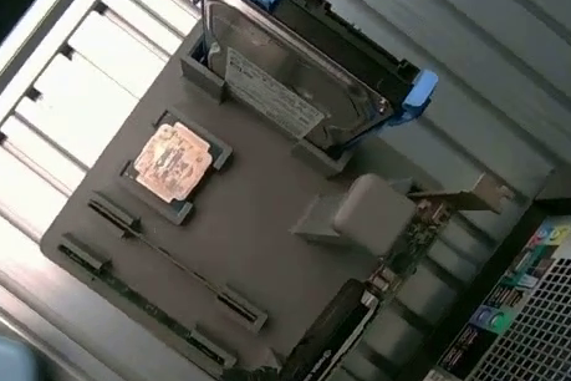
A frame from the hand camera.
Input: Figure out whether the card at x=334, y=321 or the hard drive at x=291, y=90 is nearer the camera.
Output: the hard drive
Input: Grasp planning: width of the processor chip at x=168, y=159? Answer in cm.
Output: 4.3 cm
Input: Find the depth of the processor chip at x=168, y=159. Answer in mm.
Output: 333 mm
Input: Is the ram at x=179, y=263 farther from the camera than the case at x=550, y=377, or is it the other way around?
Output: the ram
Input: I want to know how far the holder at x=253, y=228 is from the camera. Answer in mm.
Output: 347 mm
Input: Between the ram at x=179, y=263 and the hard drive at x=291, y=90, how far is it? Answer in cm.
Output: 15.2 cm
